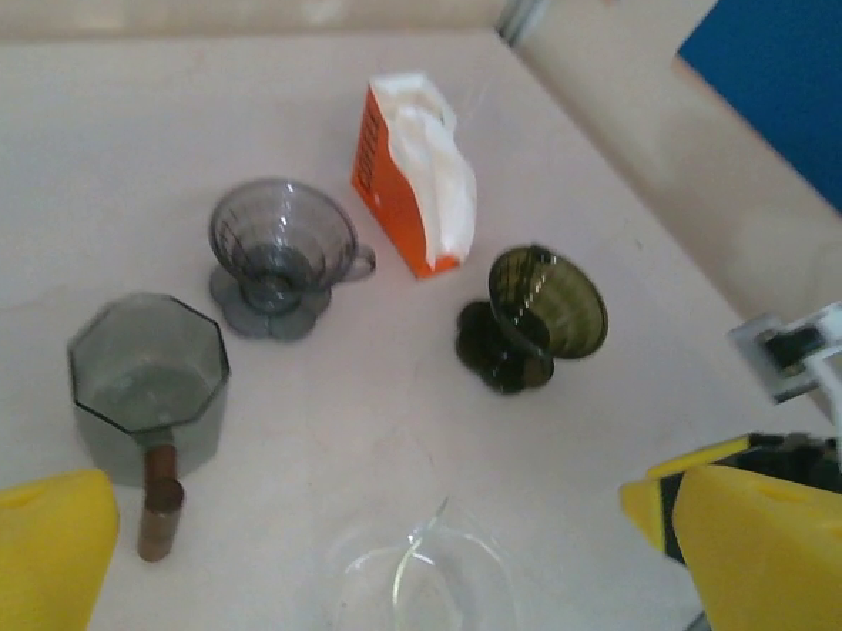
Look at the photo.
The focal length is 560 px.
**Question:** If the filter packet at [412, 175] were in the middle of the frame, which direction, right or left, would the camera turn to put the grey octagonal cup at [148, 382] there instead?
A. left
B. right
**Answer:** A

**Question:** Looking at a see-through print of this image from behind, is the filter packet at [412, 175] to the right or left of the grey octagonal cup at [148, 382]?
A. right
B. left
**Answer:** B

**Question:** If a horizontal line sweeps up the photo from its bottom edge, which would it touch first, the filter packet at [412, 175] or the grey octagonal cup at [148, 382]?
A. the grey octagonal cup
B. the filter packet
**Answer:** A

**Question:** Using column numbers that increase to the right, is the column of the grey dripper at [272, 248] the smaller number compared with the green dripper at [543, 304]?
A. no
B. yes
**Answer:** B

